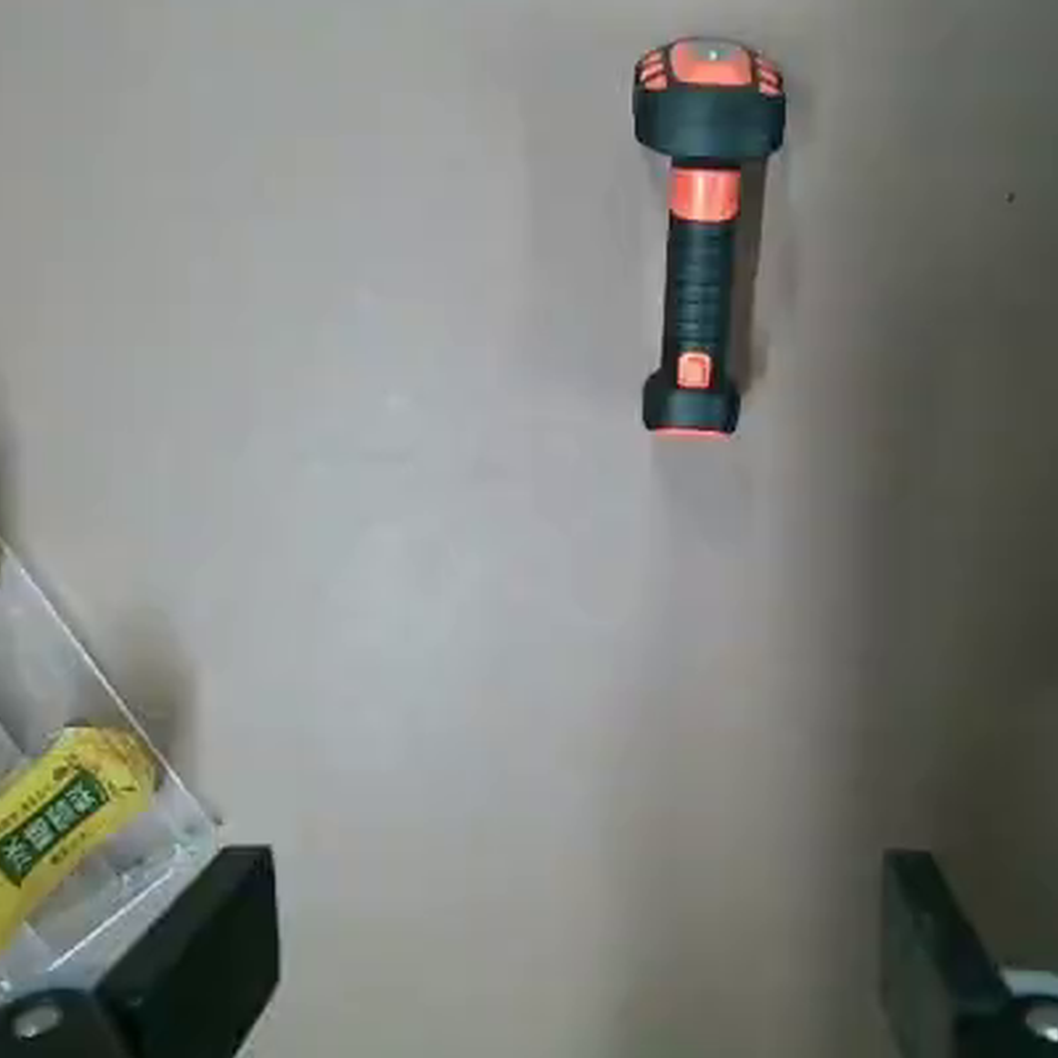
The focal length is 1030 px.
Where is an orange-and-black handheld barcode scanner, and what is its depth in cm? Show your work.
Pixel: (707, 93)
Edge pixels: (708, 40), (708, 435)
Size in pixels = 435 - 40 = 395 px
Physical size ≈ 18.2 cm
Depth = focal length * physical size / size in pixels = 1030 * 18.2 / 395 = 47.5 cm
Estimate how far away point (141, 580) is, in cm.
59.2
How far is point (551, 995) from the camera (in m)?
0.65
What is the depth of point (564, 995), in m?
0.65
